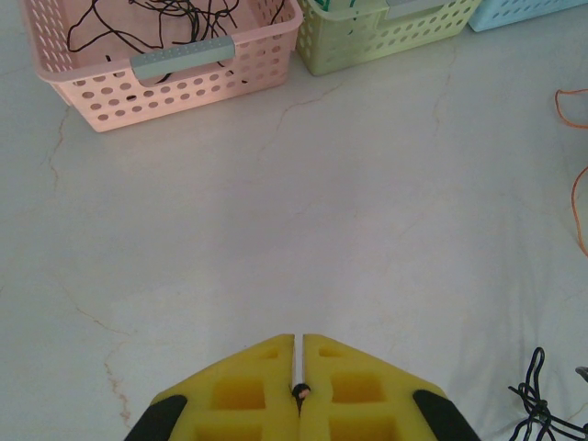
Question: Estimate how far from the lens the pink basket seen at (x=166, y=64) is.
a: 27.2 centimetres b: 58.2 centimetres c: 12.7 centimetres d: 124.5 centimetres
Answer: a

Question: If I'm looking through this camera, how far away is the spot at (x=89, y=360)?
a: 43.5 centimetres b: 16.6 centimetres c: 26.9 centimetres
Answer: c

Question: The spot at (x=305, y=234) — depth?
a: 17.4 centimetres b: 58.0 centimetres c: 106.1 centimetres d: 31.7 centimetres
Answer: d

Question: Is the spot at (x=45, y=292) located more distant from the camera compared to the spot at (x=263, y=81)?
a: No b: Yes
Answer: a

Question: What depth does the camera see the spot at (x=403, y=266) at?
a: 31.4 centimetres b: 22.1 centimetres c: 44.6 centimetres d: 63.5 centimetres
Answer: a

